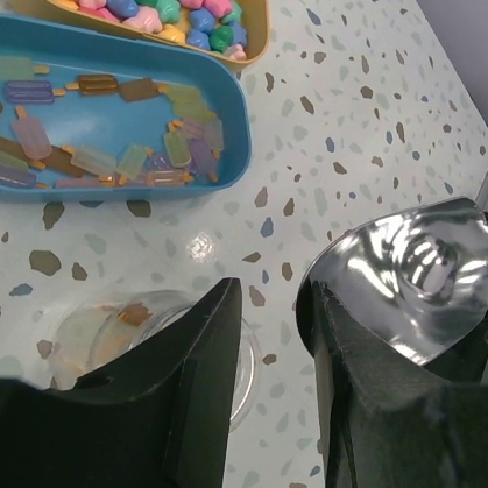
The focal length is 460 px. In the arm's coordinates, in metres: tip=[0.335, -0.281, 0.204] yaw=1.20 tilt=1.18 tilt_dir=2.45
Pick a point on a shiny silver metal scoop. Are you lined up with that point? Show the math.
Shiny silver metal scoop: pixel (410, 273)
Where the gripper would land if lowered vertically: (101, 302)
Gap right in the image ≈ 0.056 m
Gap up in the image ≈ 0.007 m
Image right, in the arm's axes = (cos(yaw), sin(yaw)) = (cos(1.20), sin(1.20)) = (0.362, 0.932)
Image up, in the arm's axes = (-sin(yaw), cos(yaw)) = (-0.932, 0.362)
Move = gap right * image right + gap up * image up = 0.056 * (0.362, 0.932) + 0.007 * (-0.932, 0.362) = (0.014, 0.055) m
Goal = tip + move = (0.335, -0.281) + (0.014, 0.055) = (0.349, -0.226) m
Distance to move = sqrt(0.014^2 + 0.055^2) = 0.057 m
Lined up (within 0.02 m)? 0.057 >= 0.02, so no
